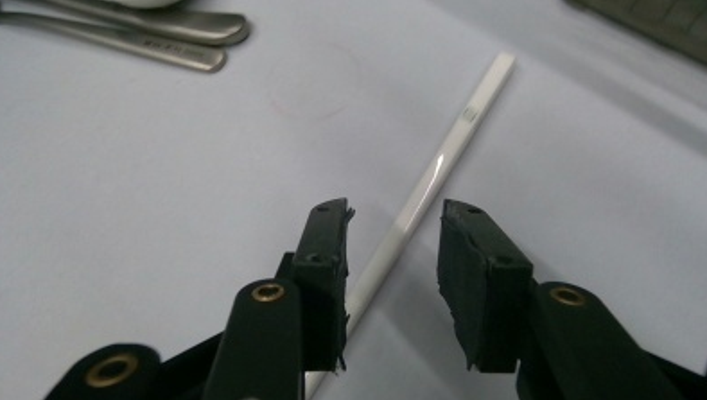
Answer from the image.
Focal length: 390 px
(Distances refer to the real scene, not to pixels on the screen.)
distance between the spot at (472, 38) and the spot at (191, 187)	0.125 metres
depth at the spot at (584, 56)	0.147 metres
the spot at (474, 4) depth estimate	0.163 metres
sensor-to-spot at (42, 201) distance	0.152 metres
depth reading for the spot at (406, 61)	0.156 metres
